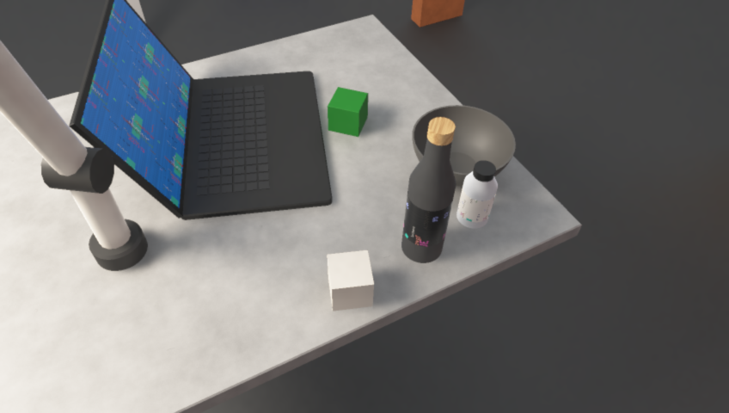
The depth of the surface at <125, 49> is 84.1cm.
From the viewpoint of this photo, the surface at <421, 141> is 90.6cm away.
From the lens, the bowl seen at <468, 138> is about 93.4cm away.
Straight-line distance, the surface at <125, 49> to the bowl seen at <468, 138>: 56.5cm.
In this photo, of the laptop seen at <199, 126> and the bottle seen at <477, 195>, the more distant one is the laptop.
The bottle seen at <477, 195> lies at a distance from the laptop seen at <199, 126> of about 49.0cm.
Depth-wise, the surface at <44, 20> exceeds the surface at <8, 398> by 168.0cm.
